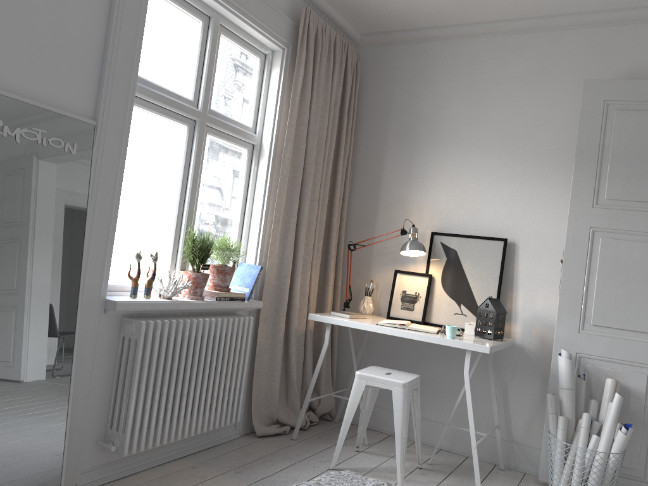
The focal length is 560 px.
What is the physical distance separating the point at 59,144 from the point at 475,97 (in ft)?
8.65

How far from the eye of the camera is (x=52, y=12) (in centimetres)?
211

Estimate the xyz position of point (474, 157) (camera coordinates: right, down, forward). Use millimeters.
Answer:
(995, -548, 3700)

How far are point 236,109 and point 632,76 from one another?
2331 millimetres

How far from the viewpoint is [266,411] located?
346 cm

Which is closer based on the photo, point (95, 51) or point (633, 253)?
point (95, 51)

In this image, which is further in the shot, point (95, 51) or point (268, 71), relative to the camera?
point (268, 71)

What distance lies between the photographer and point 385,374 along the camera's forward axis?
10.1 feet

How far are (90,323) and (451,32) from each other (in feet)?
9.61

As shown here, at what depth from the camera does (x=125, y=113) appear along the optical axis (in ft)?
7.92

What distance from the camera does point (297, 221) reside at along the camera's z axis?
11.6 feet

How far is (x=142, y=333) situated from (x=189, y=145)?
1024mm

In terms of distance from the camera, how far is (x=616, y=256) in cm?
314

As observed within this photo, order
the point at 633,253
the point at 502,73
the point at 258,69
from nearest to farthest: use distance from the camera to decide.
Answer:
1. the point at 633,253
2. the point at 258,69
3. the point at 502,73

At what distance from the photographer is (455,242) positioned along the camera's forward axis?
3663 millimetres

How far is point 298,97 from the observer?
3.40m

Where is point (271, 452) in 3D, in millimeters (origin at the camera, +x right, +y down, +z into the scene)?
(-294, 1190, 3164)

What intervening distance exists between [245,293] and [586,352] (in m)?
1.95

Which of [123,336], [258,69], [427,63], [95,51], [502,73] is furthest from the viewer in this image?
[427,63]

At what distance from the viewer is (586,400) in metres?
3.14

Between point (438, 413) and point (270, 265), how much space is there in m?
1.48

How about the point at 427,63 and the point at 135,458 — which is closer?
the point at 135,458

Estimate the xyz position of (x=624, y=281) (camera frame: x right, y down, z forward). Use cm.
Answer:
(167, 23, 312)
